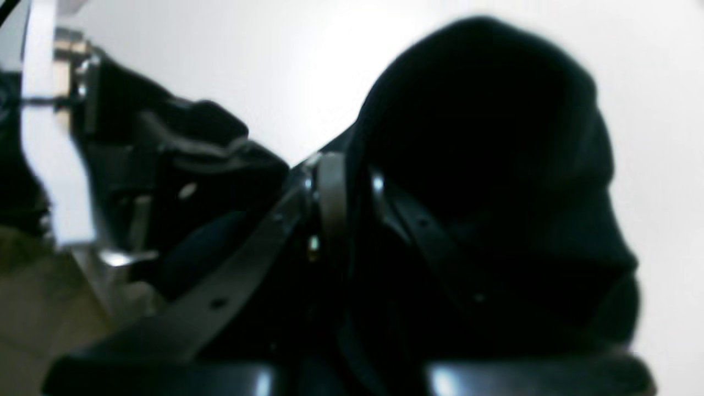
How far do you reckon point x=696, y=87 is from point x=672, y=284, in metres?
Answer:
0.174 m
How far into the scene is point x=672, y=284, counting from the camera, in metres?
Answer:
0.216 m
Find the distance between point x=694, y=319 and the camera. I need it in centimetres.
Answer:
21.0 cm
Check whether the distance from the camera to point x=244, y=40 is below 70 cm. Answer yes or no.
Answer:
yes
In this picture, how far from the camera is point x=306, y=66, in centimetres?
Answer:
26.0 cm
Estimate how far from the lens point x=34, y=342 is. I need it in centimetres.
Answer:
84.6 cm
